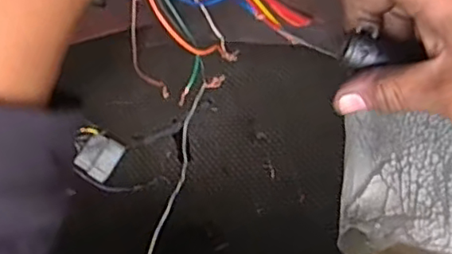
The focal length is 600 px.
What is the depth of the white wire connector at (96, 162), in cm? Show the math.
Endpoints: (112, 138), (88, 176)
Actual size ≈ 3.6 cm
Size in pixels = √((112 - 88)² + (176 - 138)²) = 45 px
Distance from the camera = focal length × actual size / size in pixels = 600 × 3.6 / 45 = 48.0 cm
